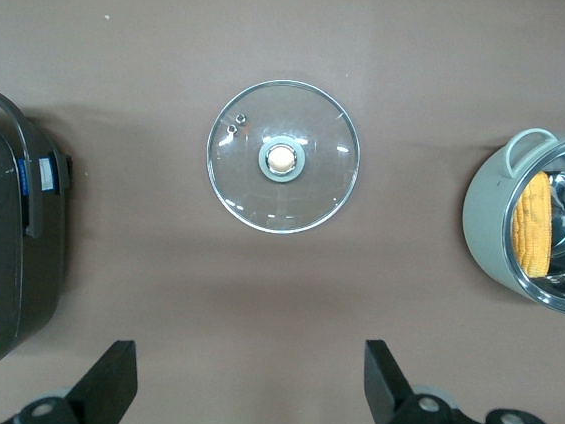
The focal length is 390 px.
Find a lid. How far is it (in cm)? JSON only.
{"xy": [283, 152], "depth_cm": 57.6}
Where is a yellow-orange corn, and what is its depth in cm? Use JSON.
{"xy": [531, 215], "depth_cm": 54.8}
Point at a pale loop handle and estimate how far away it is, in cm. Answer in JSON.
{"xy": [511, 170], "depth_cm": 49.9}
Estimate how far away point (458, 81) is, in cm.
59.6
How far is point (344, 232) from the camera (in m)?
0.628
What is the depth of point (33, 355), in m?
0.665
